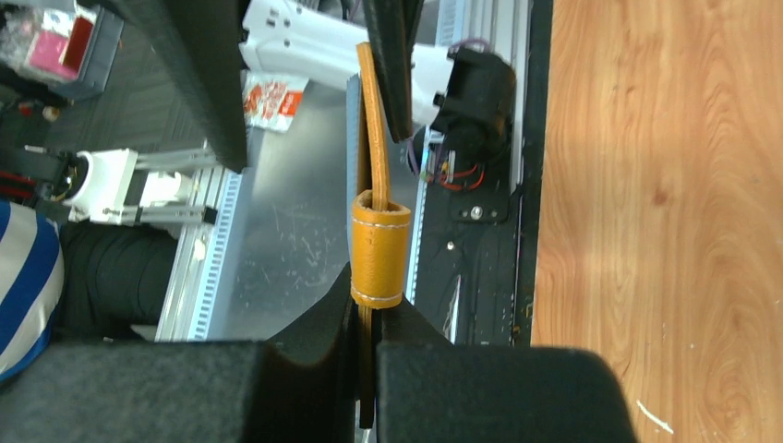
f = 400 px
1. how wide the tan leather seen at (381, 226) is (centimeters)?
1.2 cm
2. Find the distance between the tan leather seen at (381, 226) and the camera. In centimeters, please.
8.7 cm
